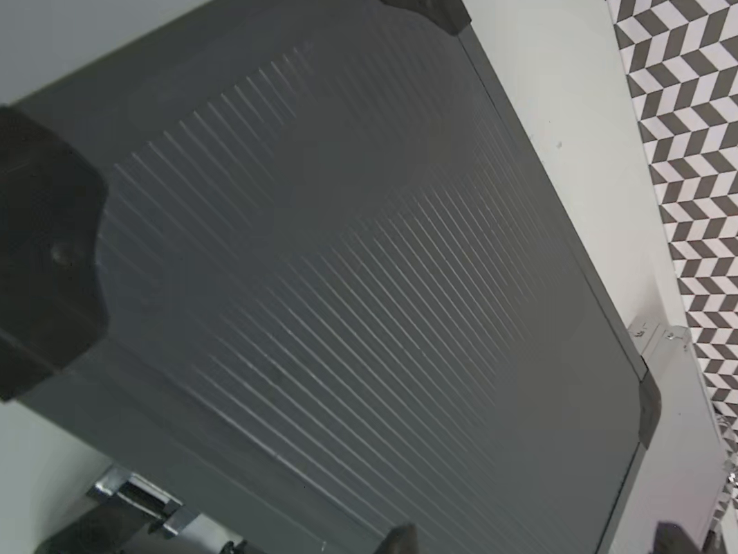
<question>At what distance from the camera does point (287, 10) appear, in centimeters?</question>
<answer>approximately 16.7 centimeters</answer>
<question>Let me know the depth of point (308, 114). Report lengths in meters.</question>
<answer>approximately 0.172 meters</answer>
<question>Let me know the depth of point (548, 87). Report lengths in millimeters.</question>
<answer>approximately 387 millimeters</answer>
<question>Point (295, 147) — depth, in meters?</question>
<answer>approximately 0.171 meters</answer>
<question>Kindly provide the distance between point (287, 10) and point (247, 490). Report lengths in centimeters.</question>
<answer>approximately 14.9 centimeters</answer>
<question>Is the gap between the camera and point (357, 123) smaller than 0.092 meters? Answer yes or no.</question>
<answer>no</answer>
